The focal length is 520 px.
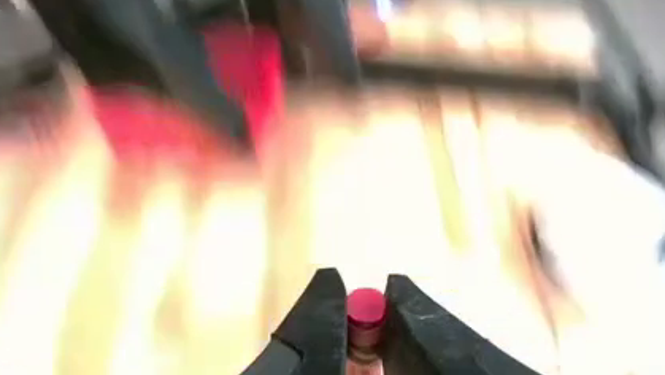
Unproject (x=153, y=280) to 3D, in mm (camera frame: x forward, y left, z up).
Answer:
(377, 133, -69)

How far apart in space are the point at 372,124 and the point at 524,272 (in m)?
0.211

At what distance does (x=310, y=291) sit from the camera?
0.311 feet

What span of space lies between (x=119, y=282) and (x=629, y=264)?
0.390 metres

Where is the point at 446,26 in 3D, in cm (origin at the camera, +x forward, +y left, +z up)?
(68.7, -14.9, 21.0)

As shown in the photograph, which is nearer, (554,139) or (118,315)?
(118,315)

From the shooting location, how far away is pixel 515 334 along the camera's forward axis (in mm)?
380

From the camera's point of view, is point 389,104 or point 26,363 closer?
point 26,363

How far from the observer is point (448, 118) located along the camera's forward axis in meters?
0.557

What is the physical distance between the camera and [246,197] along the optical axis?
44.5 cm

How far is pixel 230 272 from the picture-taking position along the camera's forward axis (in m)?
0.390

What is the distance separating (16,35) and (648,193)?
0.526 m

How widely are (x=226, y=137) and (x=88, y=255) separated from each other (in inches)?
12.11

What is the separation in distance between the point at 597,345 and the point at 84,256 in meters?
0.392

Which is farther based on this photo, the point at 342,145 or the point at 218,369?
the point at 342,145

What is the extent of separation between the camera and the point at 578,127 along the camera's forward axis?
571mm

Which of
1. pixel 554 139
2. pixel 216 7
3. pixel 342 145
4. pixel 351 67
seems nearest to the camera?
pixel 351 67

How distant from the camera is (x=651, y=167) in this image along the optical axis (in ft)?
1.698

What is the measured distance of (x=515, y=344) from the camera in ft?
1.228

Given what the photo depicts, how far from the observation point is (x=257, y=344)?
13.83 inches

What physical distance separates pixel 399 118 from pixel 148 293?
1.011 feet

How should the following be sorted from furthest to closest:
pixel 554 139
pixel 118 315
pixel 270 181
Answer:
pixel 554 139
pixel 270 181
pixel 118 315

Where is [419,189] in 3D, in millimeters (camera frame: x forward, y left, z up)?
(476, -80, -3)
